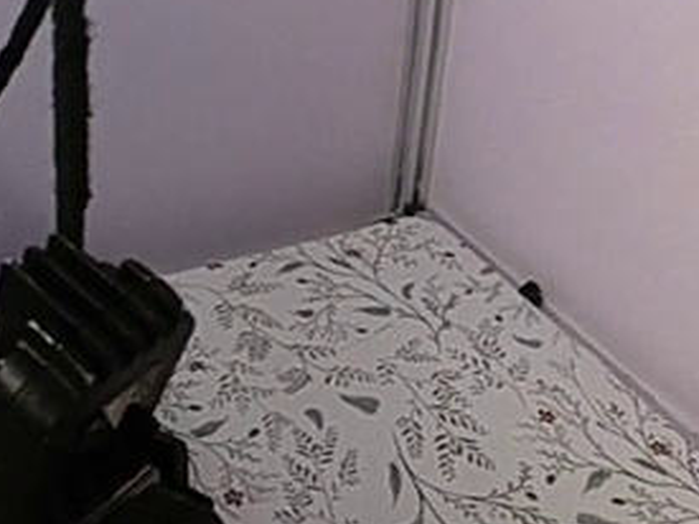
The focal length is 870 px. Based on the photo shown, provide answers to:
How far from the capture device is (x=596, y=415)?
2.166 ft

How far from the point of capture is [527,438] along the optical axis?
633mm

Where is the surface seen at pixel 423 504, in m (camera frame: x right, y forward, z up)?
(0.051, 0.571, -0.164)

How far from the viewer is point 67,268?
0.125m

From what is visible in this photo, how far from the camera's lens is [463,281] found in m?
0.802

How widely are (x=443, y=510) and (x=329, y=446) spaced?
0.096 metres

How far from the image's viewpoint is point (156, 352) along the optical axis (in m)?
0.126

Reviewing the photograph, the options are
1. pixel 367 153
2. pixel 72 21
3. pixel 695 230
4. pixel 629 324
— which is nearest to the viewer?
pixel 72 21

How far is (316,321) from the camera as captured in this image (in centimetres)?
73.2

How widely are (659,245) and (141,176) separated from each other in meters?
0.460

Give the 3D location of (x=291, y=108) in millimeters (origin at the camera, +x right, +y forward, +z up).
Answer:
(-56, 825, 148)

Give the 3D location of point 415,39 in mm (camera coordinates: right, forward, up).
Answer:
(68, 850, 222)

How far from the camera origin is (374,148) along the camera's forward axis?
0.905 meters

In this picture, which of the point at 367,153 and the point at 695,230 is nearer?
the point at 695,230

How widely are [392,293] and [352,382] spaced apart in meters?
0.130

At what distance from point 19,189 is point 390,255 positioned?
35.0 centimetres

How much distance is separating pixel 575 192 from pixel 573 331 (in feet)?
0.429

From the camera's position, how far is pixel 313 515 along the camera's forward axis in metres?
0.556

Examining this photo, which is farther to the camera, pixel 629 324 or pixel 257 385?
pixel 629 324

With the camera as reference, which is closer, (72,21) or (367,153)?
(72,21)

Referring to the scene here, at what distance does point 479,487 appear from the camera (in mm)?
589

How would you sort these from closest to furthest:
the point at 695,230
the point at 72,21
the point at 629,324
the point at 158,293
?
the point at 158,293 → the point at 72,21 → the point at 695,230 → the point at 629,324

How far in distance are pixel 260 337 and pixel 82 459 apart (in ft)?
1.893
